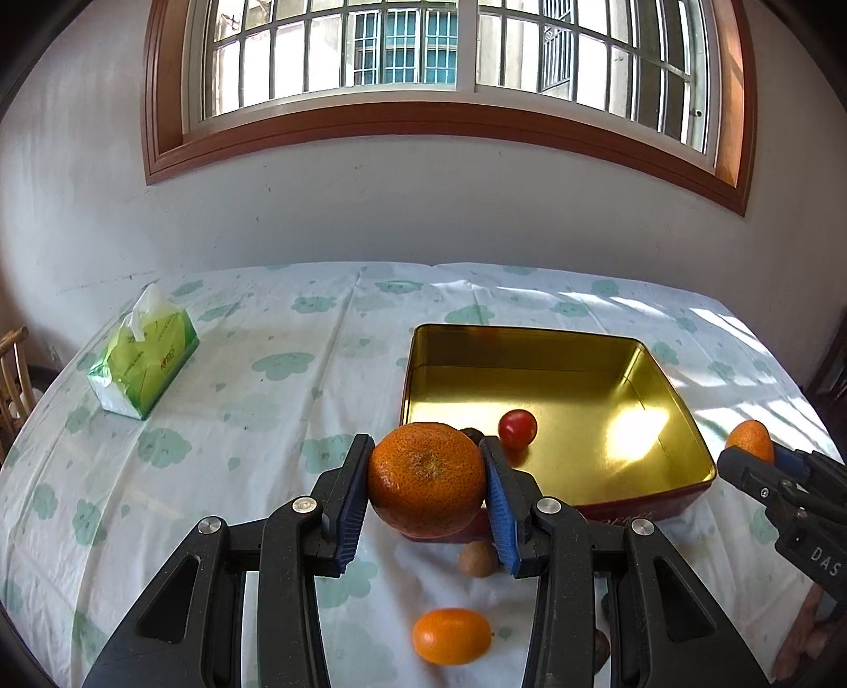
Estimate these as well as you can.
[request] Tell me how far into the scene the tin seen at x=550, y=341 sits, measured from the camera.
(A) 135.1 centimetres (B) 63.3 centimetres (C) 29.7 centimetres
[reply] (C) 29.7 centimetres
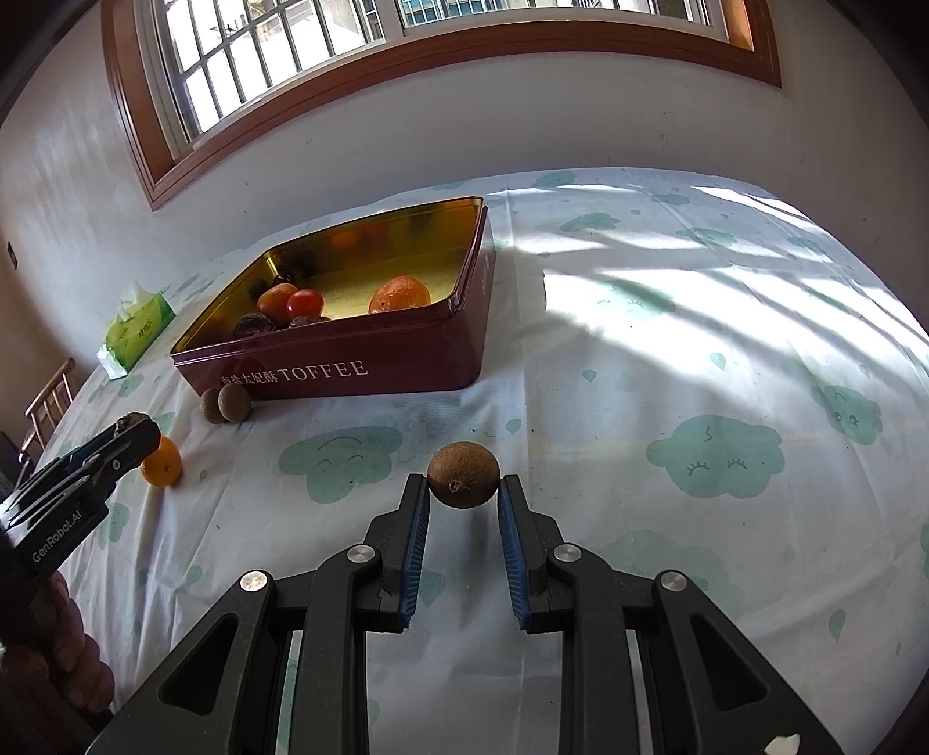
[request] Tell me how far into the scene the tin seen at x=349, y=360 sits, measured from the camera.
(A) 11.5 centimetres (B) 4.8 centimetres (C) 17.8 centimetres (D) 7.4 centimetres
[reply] (C) 17.8 centimetres
